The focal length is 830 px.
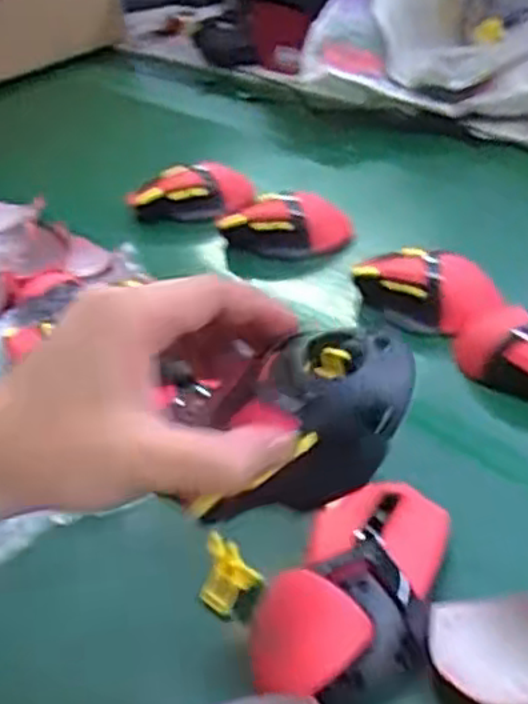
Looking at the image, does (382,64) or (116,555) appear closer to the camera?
(116,555)

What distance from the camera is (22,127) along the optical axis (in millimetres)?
1193

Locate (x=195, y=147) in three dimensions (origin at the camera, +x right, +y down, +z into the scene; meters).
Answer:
(-0.088, -0.264, 1.071)

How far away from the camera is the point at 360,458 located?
0.343 meters

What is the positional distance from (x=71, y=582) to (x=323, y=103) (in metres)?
0.692

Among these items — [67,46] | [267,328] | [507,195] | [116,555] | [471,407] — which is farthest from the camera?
[67,46]

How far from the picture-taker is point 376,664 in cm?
36.9

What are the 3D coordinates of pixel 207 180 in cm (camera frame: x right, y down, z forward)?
(-5.4, -16.4, 79.7)

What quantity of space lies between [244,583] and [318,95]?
2.347 feet

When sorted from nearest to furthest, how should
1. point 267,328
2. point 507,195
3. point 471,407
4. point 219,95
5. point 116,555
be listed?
point 267,328
point 116,555
point 471,407
point 507,195
point 219,95

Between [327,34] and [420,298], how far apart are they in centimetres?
45.0

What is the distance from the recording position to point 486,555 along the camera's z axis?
16.95 inches

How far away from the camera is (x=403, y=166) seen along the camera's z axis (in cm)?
87.3

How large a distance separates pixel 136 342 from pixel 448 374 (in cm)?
29.5

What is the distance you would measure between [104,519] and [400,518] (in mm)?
178

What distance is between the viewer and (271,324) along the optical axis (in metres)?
0.354

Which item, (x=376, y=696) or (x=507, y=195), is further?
(x=507, y=195)

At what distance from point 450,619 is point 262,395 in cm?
14.4

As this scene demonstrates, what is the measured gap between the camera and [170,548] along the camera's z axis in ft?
1.565

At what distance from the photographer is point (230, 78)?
3.824 ft

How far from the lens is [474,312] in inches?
22.75

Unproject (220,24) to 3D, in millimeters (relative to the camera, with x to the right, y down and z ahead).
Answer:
(-67, -508, 1285)
